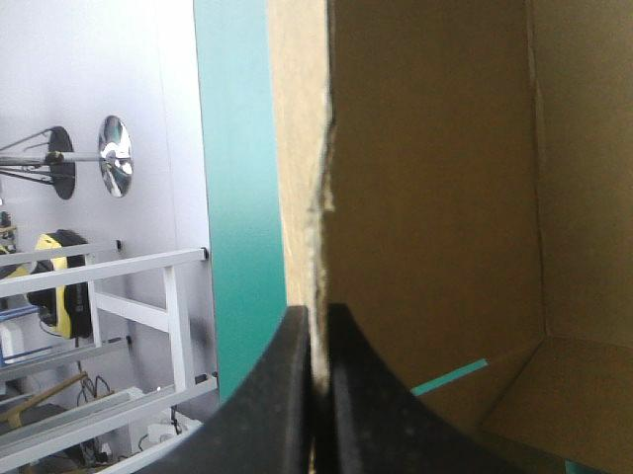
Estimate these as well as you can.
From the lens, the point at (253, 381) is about 8.3 cm away.
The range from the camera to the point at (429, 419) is 7.1 cm.
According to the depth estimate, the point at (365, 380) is 8.2 cm from the camera.
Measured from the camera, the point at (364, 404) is 7.5 cm away.
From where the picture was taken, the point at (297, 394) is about 7.9 cm away.
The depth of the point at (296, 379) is 8.3 cm.
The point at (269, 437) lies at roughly 6.6 cm from the camera.
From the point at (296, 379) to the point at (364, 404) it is 1.4 cm.
